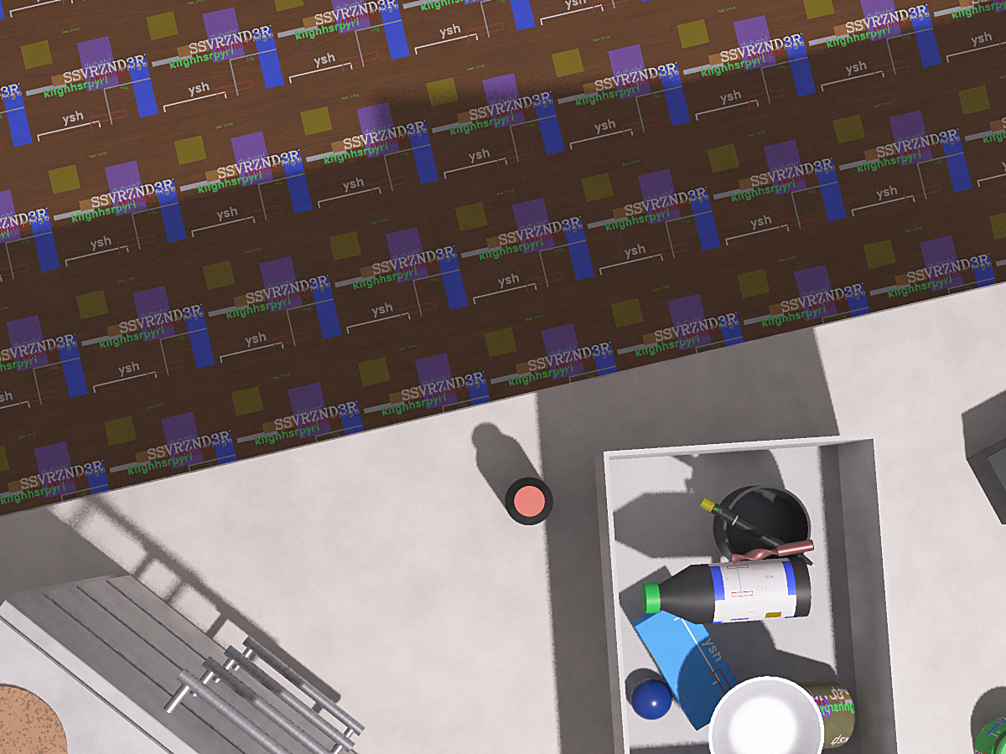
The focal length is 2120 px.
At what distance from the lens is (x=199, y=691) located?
1.705 metres

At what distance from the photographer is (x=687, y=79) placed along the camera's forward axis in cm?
296.8

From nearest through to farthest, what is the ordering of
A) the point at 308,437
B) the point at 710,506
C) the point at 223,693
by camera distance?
the point at 223,693, the point at 710,506, the point at 308,437

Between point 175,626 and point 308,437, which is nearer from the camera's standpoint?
point 175,626

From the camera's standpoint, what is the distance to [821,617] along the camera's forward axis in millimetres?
2206

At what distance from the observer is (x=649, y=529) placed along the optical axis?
87.08 inches

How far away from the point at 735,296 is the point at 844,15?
0.426m

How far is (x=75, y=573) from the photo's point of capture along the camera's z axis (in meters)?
2.214

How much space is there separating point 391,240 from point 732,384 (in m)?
0.855

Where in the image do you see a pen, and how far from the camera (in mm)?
(747,527), 2092 mm

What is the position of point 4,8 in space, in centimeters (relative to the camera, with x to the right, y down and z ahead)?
(-70.1, -51.8, 297.6)

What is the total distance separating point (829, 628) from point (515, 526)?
344 millimetres

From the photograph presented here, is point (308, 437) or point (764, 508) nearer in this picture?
point (764, 508)

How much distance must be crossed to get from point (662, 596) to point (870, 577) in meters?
0.207

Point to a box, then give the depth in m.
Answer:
(687, 663), 2.134 m

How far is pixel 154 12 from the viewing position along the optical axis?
2975 mm

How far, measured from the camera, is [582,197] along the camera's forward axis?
2958 mm

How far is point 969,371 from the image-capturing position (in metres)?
2.224

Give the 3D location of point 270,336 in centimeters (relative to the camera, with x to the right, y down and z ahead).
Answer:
(-32.4, -5.7, 294.8)
